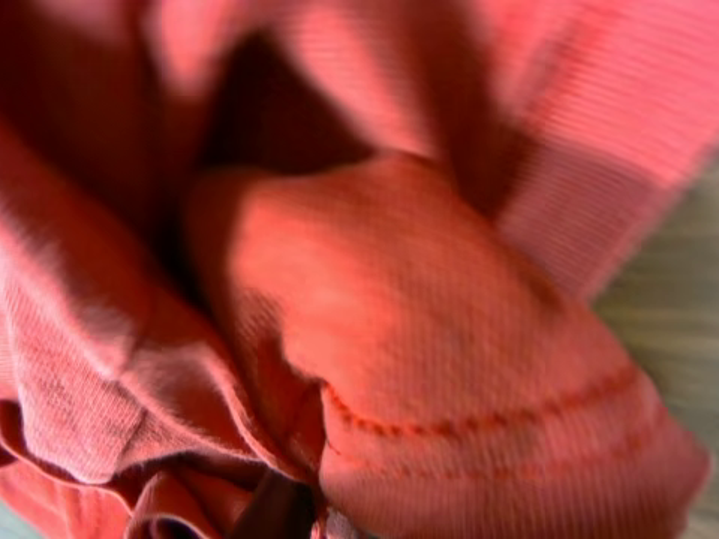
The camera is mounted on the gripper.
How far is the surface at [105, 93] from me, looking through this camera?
7.7 cm, roughly.

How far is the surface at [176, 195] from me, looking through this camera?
8.7 cm, roughly.

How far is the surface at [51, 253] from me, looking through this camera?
7.6 cm, roughly.

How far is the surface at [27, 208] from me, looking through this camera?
7.5 cm, roughly.

